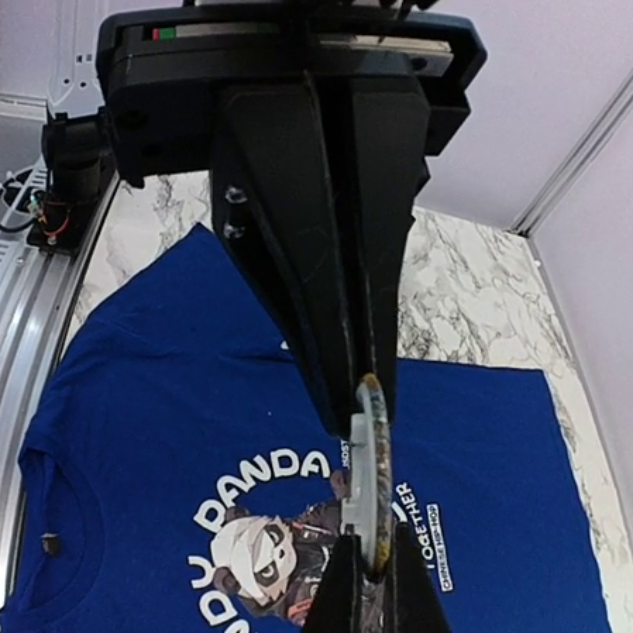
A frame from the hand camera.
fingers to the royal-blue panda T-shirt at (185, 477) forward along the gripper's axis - 9 in
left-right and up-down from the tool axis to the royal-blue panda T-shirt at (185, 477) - 6 in left and 9 in down
